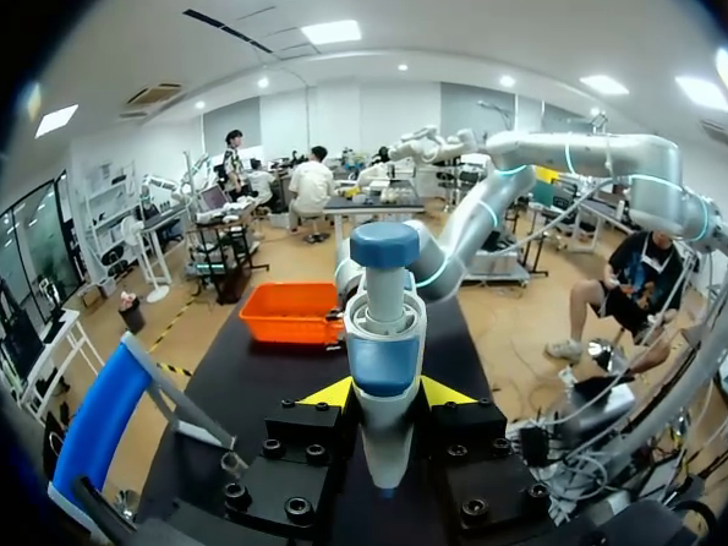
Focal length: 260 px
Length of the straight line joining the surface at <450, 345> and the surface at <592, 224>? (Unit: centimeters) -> 495.6 cm
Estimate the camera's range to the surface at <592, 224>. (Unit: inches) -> 131.6 in
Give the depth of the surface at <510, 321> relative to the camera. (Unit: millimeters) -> 1723 mm
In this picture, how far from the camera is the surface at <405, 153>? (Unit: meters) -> 1.616 m
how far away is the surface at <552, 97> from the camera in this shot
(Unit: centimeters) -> 312.8 cm
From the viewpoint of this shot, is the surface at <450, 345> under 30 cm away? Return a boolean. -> false
